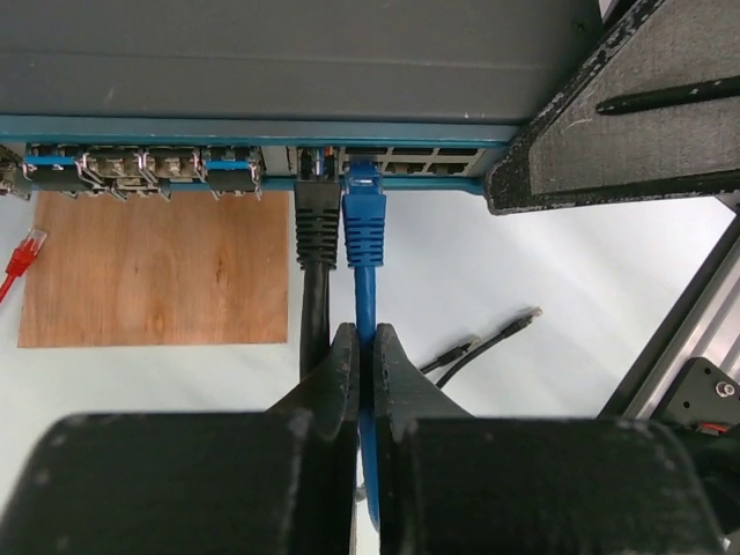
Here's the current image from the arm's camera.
Length of the straight line joining the spot at pixel (719, 319) and the spot at pixel (288, 186), in centimeters? -> 47.8cm
What's the z-distance of the spot at pixel (211, 161) from the camera, in centimeters? -> 11.9cm
How far is it from the spot at pixel (585, 231) over to the spot at pixel (674, 27), in centimeters? -> 37.8cm
